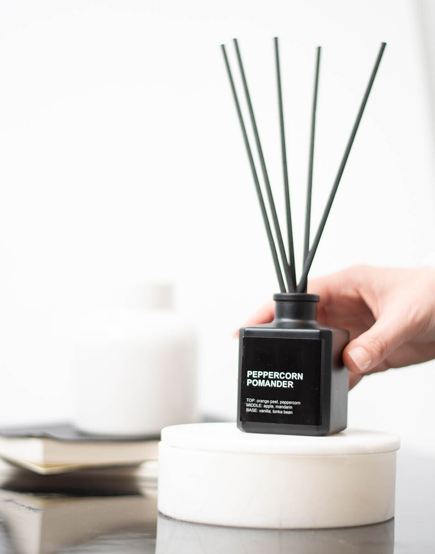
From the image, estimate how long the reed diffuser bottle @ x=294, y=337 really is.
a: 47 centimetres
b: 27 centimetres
b

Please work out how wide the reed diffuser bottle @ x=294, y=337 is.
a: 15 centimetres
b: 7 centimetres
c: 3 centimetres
b

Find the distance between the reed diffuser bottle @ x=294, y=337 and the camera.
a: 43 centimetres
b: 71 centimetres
b

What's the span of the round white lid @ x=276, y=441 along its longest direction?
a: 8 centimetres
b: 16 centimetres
b

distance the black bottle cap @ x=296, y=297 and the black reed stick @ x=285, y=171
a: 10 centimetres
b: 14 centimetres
a

